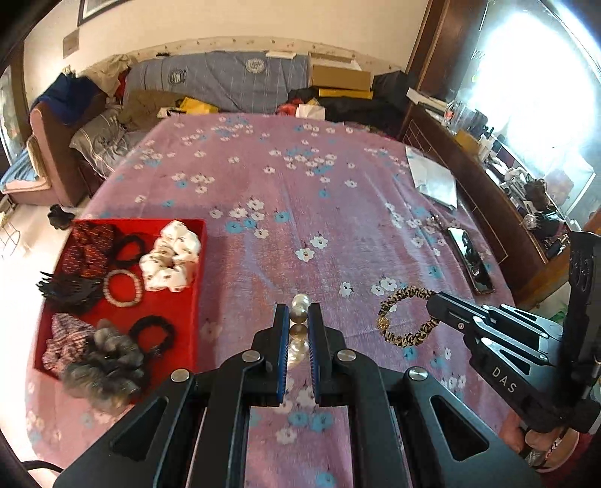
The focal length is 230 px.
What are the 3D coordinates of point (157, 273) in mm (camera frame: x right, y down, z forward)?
(-158, 26, 223)

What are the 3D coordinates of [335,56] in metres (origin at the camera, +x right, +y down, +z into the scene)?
(0.259, -1.370, 1.180)

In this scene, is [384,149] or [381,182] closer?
[381,182]

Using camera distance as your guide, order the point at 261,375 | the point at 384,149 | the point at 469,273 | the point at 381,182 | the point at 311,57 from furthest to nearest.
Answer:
the point at 311,57 > the point at 384,149 > the point at 381,182 > the point at 469,273 > the point at 261,375

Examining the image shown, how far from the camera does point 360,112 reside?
3.578ft

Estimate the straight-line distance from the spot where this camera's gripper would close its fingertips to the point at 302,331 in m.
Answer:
0.02

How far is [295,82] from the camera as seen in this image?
3.946ft

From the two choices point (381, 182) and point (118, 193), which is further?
point (381, 182)

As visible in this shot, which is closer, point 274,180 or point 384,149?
point 274,180

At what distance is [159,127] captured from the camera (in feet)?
1.58

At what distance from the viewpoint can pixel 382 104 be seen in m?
1.09

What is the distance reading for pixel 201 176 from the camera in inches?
15.13

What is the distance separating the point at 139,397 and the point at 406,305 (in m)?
0.35

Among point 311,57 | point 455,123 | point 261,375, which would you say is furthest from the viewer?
point 311,57

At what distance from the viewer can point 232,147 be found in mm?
458

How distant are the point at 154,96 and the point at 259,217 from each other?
1589mm

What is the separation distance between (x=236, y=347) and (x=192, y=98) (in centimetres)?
162.5

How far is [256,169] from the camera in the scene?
0.42 m

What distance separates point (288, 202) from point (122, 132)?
5.039ft

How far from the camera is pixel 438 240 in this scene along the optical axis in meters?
0.39

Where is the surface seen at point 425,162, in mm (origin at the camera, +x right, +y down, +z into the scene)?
(376, -263, 577)

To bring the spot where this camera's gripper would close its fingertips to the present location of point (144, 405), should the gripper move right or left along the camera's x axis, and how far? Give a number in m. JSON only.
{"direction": "left", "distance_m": 0.048}

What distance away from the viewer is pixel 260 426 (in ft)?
0.60

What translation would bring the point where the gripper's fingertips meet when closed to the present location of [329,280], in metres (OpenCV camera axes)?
(0.040, 0.005, 0.171)

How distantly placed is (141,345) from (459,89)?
62.05 inches

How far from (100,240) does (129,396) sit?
8.41 inches

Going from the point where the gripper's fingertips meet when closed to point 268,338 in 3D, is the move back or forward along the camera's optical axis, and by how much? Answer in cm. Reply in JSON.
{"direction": "back", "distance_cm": 3.9}
